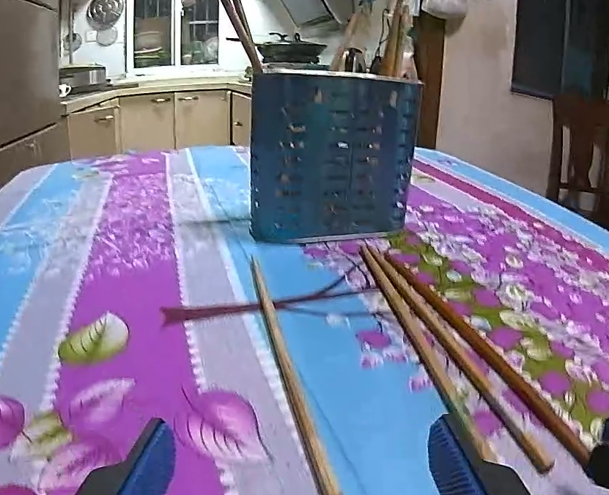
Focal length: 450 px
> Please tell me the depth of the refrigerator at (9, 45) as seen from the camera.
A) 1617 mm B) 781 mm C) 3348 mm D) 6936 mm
B) 781 mm
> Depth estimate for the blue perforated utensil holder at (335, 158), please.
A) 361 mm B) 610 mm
A) 361 mm
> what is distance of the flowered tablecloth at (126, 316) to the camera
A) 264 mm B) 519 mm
A) 264 mm
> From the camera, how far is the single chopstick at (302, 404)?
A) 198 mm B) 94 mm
A) 198 mm
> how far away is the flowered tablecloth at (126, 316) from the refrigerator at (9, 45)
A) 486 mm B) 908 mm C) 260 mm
B) 908 mm
